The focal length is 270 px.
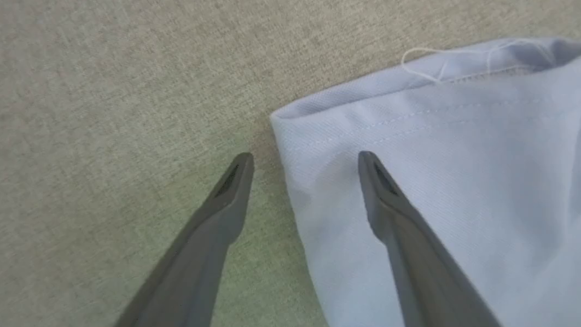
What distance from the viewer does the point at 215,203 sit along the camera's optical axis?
82mm

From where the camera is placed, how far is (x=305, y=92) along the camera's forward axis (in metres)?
0.095

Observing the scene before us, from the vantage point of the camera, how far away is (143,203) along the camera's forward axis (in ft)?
0.327

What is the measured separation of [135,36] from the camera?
0.090m

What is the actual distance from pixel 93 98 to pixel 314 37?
0.081 metres

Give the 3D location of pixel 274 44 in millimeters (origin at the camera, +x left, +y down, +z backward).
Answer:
(6, -43, -92)

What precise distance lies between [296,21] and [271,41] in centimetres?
1.1

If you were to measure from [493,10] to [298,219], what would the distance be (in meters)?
0.110

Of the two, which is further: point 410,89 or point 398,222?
point 410,89

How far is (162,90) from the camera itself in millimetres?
93

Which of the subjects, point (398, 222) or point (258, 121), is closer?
point (398, 222)

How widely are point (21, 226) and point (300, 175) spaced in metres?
0.107

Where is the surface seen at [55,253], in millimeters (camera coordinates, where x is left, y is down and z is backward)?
(89, 34, -102)

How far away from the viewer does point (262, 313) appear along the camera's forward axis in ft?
0.362

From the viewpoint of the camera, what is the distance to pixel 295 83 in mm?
94

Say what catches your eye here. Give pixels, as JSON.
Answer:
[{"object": "sleeve", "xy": [466, 134]}, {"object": "loose white thread", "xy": [422, 60]}]

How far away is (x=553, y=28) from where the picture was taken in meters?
0.096
